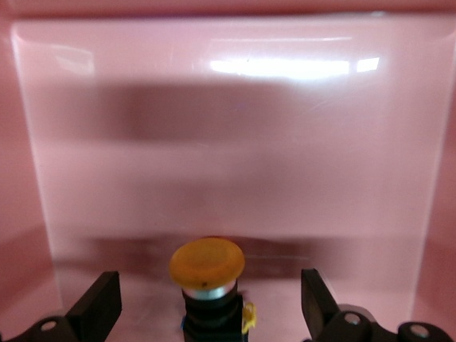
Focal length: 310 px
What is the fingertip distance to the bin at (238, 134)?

The gap is 78 millimetres.

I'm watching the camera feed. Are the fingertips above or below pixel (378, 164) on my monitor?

In the picture, the fingertips are below pixel (378, 164).

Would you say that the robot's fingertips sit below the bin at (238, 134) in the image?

Yes.

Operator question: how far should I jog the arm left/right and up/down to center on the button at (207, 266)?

2 millimetres left and 11 millimetres up, roughly.

